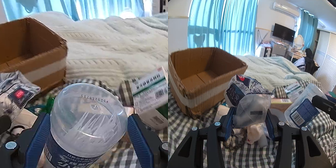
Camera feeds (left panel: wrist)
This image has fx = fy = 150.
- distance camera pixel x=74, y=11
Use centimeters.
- approx. 200.4cm
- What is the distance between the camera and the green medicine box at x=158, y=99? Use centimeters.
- approx. 22.9cm
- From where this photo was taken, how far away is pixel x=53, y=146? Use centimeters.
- approx. 12.1cm
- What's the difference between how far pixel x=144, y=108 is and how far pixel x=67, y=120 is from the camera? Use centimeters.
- approx. 13.2cm
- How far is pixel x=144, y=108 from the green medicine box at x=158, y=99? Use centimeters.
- approx. 3.0cm
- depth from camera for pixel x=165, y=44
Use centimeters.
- approx. 50.1cm
